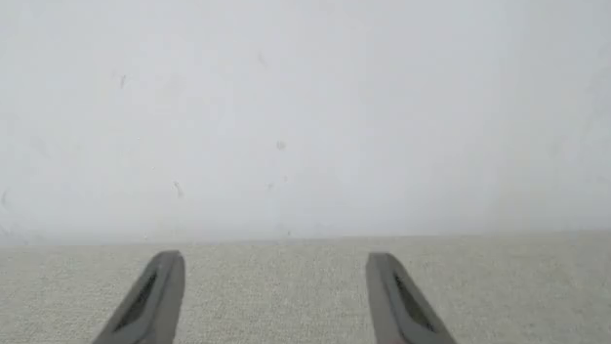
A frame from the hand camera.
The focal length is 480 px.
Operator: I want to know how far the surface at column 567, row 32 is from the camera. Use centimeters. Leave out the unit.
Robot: 43.4
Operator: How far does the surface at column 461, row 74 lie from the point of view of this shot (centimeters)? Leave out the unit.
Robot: 45.9
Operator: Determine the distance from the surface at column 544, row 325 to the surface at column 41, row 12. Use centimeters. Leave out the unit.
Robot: 50.4
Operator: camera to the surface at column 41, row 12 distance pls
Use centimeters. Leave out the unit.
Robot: 46.3
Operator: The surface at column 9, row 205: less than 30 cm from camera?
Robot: no
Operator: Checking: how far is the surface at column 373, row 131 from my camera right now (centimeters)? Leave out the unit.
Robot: 49.3
